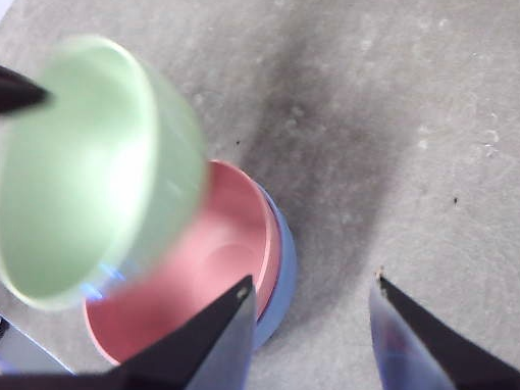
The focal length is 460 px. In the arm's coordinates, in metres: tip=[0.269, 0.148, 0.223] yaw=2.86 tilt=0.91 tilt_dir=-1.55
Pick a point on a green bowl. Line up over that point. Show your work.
Green bowl: pixel (98, 171)
Spot straight below the gripper: (422, 374)
Gap right in the image ~ -0.171 m
Gap up in the image ~ 0.110 m
Image right, in the arm's axes = (cos(yaw), sin(yaw)) = (cos(2.86), sin(2.86)) = (-0.961, 0.278)
Image up, in the arm's axes = (-sin(yaw), cos(yaw)) = (-0.278, -0.961)
Move = gap right * image right + gap up * image up = -0.171 * (-0.961, 0.278) + 0.110 * (-0.278, -0.961) = (0.134, -0.153) m
Target = tip + move = (0.269, 0.148) + (0.134, -0.153) = (0.403, -0.005) m
Distance to move = sqrt(0.134**2 + (-0.153)**2) = 0.203 m
Already lined up (within 0.02 m)? 0.203 >= 0.02, so no
